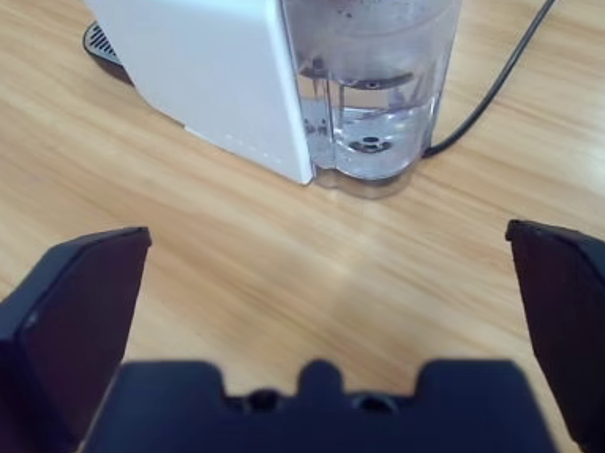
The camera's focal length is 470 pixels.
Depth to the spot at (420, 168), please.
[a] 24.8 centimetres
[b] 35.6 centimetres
b
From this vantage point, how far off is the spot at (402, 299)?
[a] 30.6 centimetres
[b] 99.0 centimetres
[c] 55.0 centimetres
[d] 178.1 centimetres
a
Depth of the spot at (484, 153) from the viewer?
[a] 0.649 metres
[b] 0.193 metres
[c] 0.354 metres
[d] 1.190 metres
c
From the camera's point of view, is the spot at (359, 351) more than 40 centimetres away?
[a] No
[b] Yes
a
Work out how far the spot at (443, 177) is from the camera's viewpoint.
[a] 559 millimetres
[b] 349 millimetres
b
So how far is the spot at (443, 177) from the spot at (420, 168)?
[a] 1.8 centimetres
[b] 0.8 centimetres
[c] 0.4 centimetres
a
